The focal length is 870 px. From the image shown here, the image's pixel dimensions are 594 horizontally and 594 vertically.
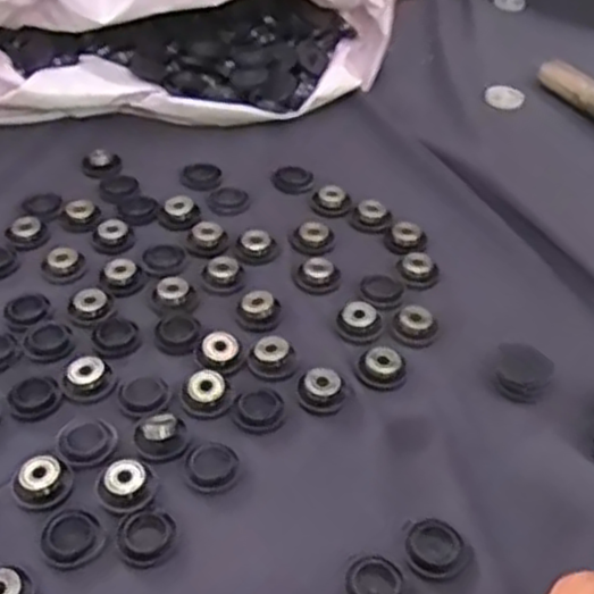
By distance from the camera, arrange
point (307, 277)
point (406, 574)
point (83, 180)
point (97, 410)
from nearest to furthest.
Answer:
point (406, 574)
point (97, 410)
point (307, 277)
point (83, 180)

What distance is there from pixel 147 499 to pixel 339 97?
44.6 centimetres

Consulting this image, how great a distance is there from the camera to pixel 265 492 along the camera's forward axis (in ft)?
1.644

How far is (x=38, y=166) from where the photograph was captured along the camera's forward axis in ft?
2.373

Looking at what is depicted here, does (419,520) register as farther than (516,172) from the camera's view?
No

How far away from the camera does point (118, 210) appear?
683 mm

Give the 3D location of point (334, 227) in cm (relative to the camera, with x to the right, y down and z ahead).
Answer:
(2.9, -5.5, 68.3)

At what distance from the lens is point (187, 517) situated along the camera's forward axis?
1.597ft

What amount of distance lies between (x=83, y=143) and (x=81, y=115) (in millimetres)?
25

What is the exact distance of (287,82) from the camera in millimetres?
782

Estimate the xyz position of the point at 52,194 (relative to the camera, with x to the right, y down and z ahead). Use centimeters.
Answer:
(-19.8, -8.3, 69.4)

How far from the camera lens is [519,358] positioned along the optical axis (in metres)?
0.571

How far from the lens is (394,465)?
519 millimetres

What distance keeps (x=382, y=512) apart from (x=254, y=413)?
0.099 m

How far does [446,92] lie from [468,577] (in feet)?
1.643

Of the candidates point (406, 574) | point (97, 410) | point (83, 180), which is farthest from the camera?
point (83, 180)

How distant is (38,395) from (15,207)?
204 mm

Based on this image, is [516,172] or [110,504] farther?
[516,172]

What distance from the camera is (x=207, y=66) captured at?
0.796m

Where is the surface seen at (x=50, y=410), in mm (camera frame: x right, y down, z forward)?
(-151, 69, 536)

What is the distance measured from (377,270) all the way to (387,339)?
66 mm

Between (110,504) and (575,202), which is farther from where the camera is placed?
(575,202)

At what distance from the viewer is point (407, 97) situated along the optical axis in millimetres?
824
